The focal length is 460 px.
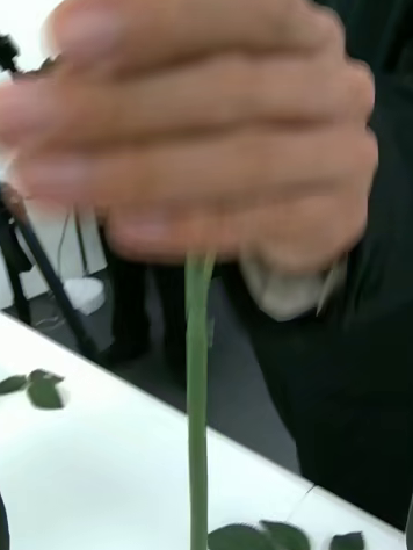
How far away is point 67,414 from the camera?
0.646 m

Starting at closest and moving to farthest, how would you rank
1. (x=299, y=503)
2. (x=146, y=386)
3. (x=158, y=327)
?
1. (x=299, y=503)
2. (x=146, y=386)
3. (x=158, y=327)

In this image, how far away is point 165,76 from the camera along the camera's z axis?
10.6cm

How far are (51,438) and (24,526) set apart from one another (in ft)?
0.426

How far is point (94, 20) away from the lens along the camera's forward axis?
9.5cm

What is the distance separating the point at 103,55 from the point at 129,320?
183.1 centimetres

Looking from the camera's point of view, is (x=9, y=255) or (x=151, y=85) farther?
(x=9, y=255)

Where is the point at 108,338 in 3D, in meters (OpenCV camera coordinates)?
(-0.477, 0.307, 2.210)

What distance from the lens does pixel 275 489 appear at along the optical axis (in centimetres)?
51.1

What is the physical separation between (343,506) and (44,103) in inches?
20.16

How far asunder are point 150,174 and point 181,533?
46.2cm

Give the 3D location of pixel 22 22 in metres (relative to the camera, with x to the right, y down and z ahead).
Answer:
(-0.878, -1.207, 2.132)

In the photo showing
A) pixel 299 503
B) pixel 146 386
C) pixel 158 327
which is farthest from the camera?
pixel 158 327

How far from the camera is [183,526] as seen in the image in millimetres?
476

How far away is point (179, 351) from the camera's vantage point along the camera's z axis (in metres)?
1.791

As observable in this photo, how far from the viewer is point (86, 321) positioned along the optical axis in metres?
2.386

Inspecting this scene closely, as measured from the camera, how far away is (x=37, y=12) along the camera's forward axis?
217.7 centimetres

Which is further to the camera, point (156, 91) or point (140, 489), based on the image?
point (140, 489)

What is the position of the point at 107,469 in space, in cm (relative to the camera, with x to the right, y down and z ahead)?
(-12.1, 23.6, 55.2)

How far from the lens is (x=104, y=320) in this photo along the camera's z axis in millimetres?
2389

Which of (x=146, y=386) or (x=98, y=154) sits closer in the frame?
(x=98, y=154)

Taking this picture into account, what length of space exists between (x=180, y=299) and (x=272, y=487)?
1.230m

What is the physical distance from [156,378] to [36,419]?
3.845 ft
